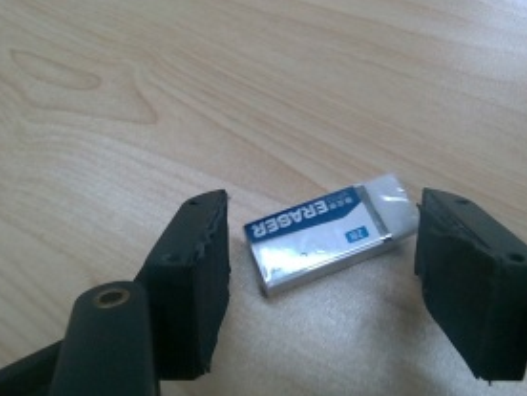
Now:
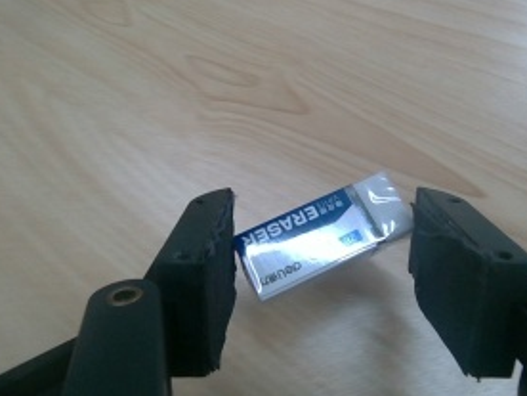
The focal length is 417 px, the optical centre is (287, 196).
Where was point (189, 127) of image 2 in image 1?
[4, 145]
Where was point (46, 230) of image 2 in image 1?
out of view
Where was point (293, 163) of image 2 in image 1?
[131, 189]
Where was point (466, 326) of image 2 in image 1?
on the gripper
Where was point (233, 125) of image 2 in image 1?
[61, 141]
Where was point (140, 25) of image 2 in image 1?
out of view
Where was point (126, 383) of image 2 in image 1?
on the gripper
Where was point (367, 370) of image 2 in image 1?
out of view
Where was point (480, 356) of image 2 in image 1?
on the gripper
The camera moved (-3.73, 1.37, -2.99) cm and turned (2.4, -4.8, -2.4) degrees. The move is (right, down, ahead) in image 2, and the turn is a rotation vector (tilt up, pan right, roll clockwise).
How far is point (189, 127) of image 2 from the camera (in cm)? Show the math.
Same point in image 1: (4, 145)
Lens distortion: small
With the camera's turn undone = (4, 145) rotated by (-2.4, 4.8, 2.4) degrees = (55, 154)
Shift in x = 55 − 189 = -134 px
Pixels from centre = 55 − 287 = -232 px
Depth = (focal length × move right − pixels from centre × move ahead) / shift = (417 × (-3.73) − (-232) × (-2.99)) / (-134) = (-1555.41 − 693.68) / (-134) = -2249.09 / (-134) = 16.8 cm
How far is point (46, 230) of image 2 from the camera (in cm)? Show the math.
Same point in image 1: out of view, so can't triangulate
Estimated depth ≈ 14.8 cm
